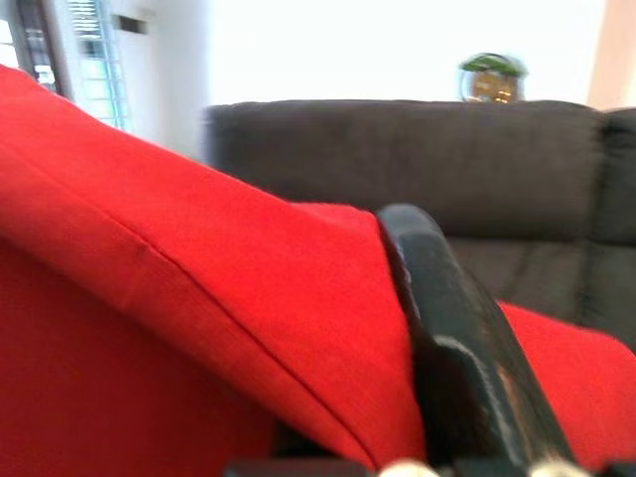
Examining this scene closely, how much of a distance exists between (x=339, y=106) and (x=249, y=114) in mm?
169

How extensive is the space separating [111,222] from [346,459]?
1.95 inches

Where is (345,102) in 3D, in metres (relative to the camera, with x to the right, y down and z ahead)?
(0.049, -0.227, 0.710)

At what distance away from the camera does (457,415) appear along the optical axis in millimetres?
64

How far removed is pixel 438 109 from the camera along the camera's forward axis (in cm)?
66.8

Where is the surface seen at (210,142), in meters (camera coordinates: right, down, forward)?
(-0.207, -0.171, 0.773)

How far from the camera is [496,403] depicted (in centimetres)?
6.1

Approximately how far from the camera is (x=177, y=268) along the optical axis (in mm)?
56

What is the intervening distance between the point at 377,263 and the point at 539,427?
0.034m

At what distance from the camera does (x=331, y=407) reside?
63mm

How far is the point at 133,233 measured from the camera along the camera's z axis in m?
0.059

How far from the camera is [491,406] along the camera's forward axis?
0.061 metres

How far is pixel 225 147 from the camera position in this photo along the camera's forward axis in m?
0.753

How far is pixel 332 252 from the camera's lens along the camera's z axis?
6.5cm

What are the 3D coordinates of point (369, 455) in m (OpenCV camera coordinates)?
(0.008, 0.035, 0.062)
